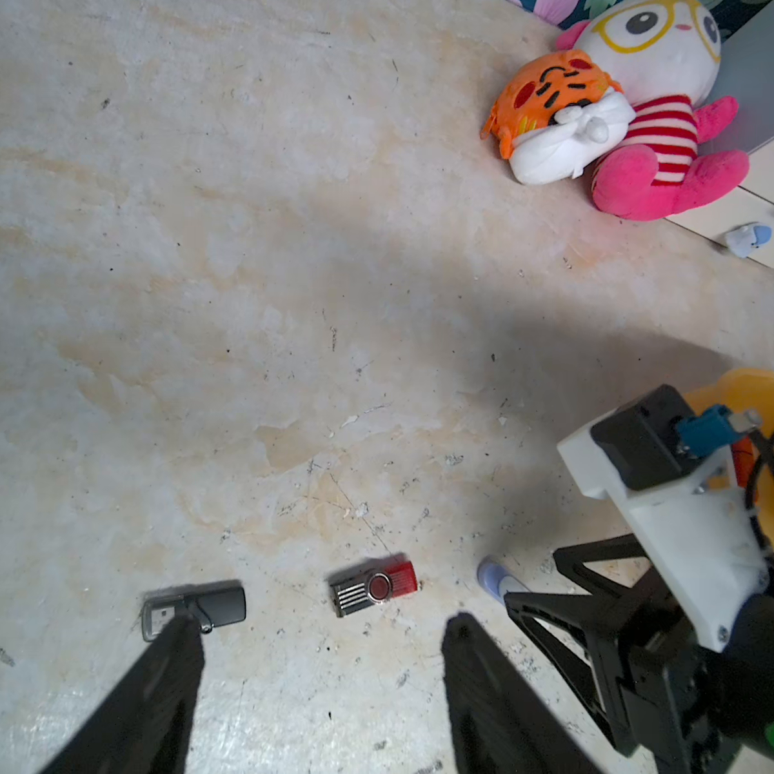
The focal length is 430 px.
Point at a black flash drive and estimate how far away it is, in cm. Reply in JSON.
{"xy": [209, 606], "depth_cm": 23.6}
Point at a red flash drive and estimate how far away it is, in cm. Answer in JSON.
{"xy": [375, 589], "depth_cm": 26.1}
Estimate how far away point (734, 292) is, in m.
0.441
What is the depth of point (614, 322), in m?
0.380
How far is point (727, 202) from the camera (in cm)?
39.5
